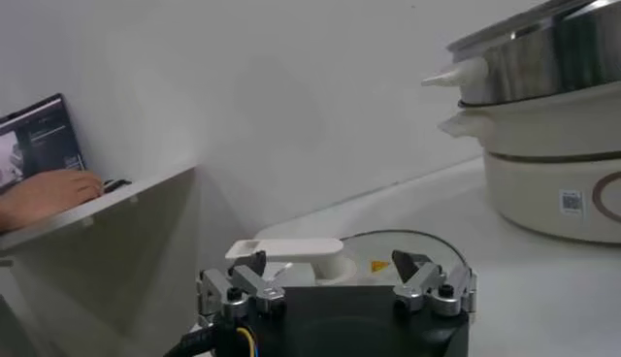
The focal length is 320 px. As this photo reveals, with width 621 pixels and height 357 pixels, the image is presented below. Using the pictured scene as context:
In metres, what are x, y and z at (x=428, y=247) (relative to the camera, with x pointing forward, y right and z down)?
(0.406, 0.150, 0.081)

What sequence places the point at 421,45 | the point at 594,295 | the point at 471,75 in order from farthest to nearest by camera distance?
the point at 421,45 → the point at 471,75 → the point at 594,295

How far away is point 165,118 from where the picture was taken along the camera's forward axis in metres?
0.694

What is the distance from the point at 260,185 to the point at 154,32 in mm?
381

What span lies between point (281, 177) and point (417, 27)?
1.303 feet

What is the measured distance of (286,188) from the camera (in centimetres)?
70.8

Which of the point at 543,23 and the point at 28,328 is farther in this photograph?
the point at 28,328

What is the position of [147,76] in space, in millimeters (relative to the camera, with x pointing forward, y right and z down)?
(674, -345, -228)

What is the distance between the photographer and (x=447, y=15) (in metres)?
0.587

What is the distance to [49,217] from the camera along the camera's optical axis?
408 mm

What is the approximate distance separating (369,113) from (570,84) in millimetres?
412

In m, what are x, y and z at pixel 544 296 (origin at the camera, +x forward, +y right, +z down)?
(0.264, 0.195, 0.094)

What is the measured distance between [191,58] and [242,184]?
282 mm

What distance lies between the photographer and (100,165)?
740 millimetres

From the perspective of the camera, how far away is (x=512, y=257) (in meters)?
0.324

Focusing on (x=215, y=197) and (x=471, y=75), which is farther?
(x=215, y=197)

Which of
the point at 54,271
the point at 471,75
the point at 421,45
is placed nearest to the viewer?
the point at 471,75

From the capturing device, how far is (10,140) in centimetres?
73.7

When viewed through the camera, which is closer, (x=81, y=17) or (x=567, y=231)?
(x=567, y=231)

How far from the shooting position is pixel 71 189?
1.569 ft

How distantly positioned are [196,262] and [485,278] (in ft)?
2.156

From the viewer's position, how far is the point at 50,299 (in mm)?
856

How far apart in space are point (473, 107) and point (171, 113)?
59.6 centimetres
